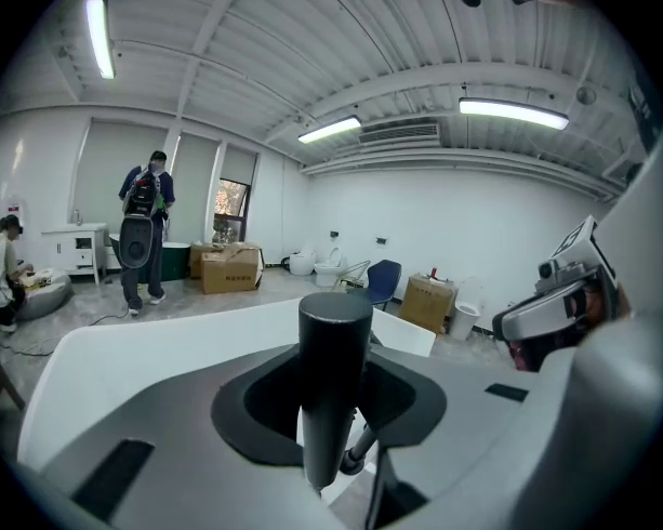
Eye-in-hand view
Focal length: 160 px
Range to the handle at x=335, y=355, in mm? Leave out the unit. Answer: 71
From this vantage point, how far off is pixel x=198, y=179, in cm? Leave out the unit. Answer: 220.3
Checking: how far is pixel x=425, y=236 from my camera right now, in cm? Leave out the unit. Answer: 251.8
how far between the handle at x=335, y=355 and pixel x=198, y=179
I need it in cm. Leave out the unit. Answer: 356.5
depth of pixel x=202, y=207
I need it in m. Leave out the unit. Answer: 2.412
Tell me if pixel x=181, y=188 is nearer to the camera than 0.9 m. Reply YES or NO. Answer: NO
